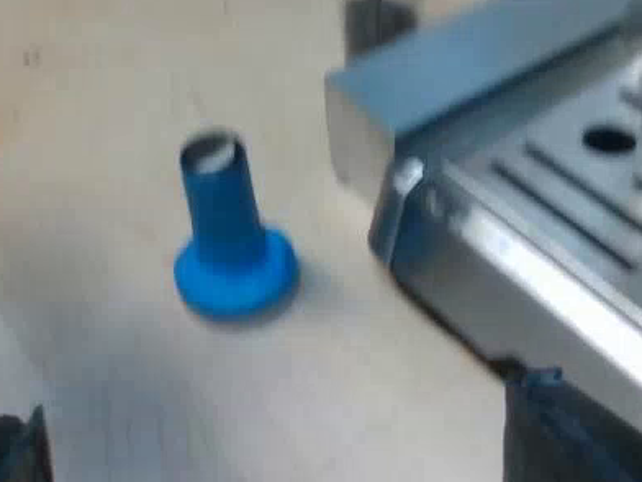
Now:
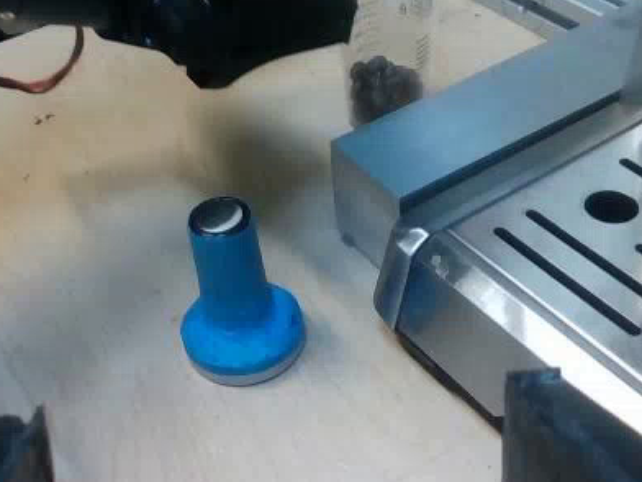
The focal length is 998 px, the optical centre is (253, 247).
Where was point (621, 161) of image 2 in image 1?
[620, 95]
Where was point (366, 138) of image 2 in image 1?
[360, 72]
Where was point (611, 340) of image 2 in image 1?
[607, 277]
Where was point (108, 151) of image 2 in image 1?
[99, 89]
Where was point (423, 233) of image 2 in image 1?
[418, 171]
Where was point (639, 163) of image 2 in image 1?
[638, 96]
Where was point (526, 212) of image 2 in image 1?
[523, 147]
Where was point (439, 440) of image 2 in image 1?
[433, 379]
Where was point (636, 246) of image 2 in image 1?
[634, 182]
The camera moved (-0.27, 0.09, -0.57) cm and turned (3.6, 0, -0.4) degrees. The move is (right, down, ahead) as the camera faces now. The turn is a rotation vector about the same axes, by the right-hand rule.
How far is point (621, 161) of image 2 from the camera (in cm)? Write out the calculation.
Match in image 1: (620, 95)
Lens distortion: small
With the camera's turn undone = (620, 95) rotated by (-3.6, 0, 0.4) degrees = (618, 161)
Disparity in x = 618 - 621 = -3 px, too small to triangulate
Depth by eye ≈ 38.9 cm
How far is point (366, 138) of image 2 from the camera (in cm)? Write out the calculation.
Match in image 1: (360, 72)
Lens distortion: small
With the camera's turn undone = (360, 72) rotated by (-3.6, 0, 0.4) degrees = (360, 137)
Disparity in x = 360 - 366 = -6 px, too small to triangulate
Depth by eye ≈ 42.8 cm
